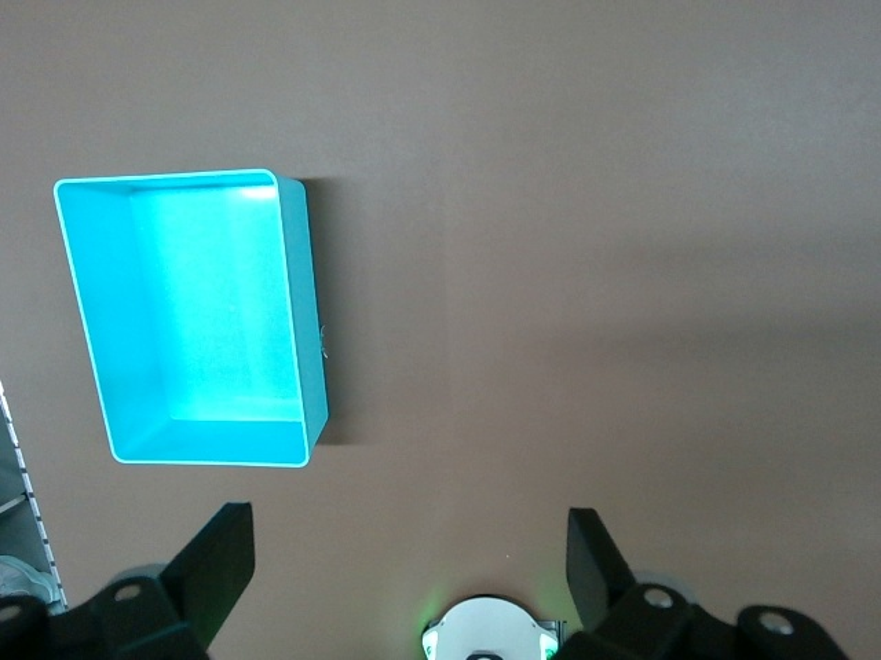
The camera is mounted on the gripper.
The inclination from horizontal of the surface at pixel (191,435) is 87°.
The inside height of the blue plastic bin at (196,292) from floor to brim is 92 mm.
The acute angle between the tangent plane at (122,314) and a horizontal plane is 85°.
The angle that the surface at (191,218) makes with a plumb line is 90°.
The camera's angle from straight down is 16°.
